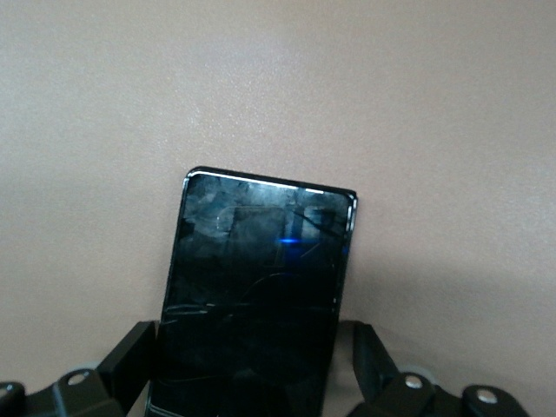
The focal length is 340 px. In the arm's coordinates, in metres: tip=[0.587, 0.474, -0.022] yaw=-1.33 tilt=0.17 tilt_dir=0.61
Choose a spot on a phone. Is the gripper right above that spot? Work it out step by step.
Phone: at (252, 307)
Spot straight below the gripper: (257, 332)
Gap right in the image ≈ 0.001 m
Gap up in the image ≈ 0.018 m
Image right, in the arm's axes = (cos(yaw), sin(yaw)) = (cos(-1.33), sin(-1.33)) = (0.238, -0.971)
Image up, in the arm's axes = (-sin(yaw), cos(yaw)) = (0.971, 0.238)
Move = gap right · image right + gap up · image up = 0.001 · (0.238, -0.971) + 0.018 · (0.971, 0.238) = (0.018, 0.003) m
New position = tip + move = (0.587, 0.474) + (0.018, 0.003) = (0.605, 0.477) m
Distance to move = √(0.018² + 0.003²) = 0.018 m
Lined up (within 0.02 m)? 0.018 < 0.02, so yes
